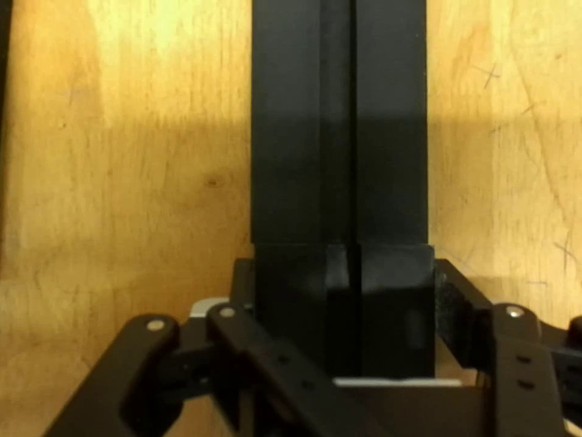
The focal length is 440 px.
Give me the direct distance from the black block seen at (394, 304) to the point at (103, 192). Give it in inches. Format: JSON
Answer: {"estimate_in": 4.6}
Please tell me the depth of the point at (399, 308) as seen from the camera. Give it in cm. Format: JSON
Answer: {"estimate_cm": 15.2}
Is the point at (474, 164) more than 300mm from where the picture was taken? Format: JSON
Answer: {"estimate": false}
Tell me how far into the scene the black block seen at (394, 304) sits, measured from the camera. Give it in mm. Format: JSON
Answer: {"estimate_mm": 152}
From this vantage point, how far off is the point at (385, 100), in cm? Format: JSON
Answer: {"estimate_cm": 16.3}
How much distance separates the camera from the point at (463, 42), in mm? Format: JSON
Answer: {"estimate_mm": 180}
